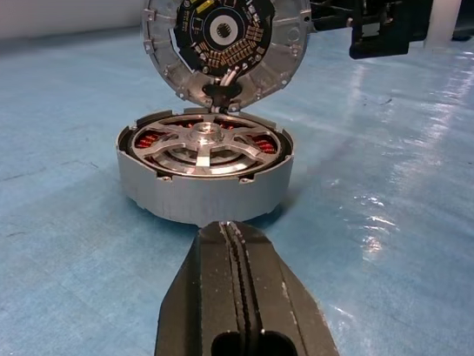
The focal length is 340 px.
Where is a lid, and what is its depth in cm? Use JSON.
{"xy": [225, 50], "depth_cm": 17.6}
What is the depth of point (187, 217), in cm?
17.0
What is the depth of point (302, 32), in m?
0.16
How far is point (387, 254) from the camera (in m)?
0.17
